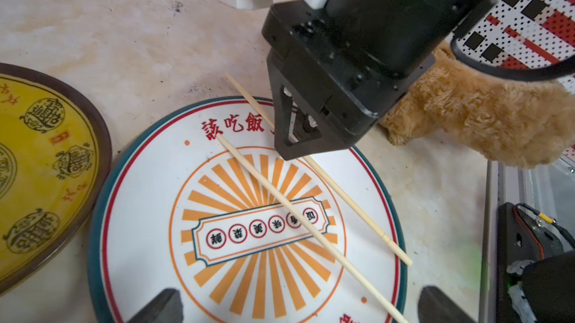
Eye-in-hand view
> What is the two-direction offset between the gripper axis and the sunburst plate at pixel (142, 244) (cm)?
left by 8.8, then down by 2.7
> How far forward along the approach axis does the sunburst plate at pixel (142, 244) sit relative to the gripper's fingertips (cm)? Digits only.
5.2
